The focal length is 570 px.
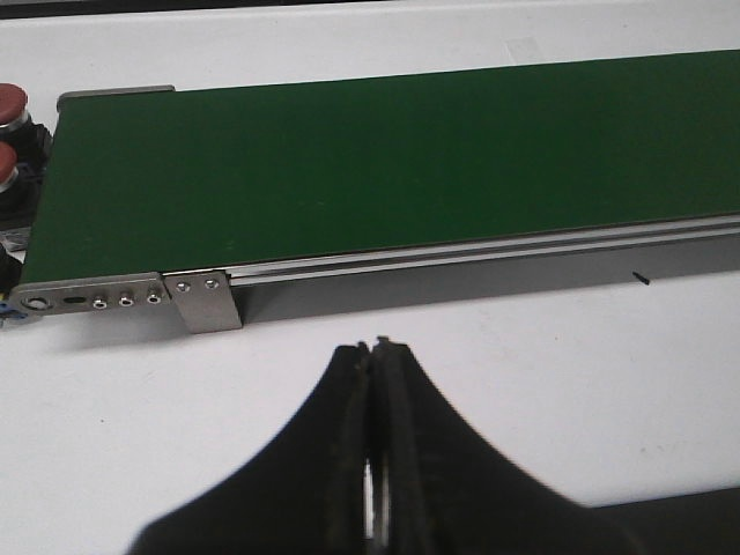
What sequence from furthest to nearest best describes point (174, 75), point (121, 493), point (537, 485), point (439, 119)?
1. point (174, 75)
2. point (439, 119)
3. point (121, 493)
4. point (537, 485)

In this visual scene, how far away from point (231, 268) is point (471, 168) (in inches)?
6.35

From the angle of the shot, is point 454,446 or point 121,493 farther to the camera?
point 121,493

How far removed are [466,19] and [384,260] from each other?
1.143 feet

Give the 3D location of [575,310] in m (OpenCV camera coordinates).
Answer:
(0.138, 0.040, 0.386)

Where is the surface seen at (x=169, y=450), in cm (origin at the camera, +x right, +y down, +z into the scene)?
(-11.6, 11.4, 32.8)

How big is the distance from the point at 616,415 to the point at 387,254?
0.171 metres

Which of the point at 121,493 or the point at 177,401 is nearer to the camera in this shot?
the point at 121,493

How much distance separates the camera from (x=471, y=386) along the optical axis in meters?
0.354

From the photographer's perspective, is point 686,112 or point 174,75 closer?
point 686,112

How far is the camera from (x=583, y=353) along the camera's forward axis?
36.8cm

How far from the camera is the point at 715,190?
0.356 m

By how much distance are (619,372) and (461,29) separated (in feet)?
1.183

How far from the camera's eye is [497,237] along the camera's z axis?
331 millimetres

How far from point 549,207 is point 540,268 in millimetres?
72

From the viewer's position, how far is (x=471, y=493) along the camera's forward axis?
67 millimetres

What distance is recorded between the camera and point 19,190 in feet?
1.203

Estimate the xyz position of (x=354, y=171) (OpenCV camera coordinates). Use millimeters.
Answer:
(-11, -51, 359)

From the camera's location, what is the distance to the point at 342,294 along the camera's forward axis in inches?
15.29

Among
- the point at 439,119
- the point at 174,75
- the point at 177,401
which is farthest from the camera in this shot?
the point at 174,75

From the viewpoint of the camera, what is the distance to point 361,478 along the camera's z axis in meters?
0.084

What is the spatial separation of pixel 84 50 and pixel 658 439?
0.554m

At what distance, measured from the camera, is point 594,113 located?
393mm
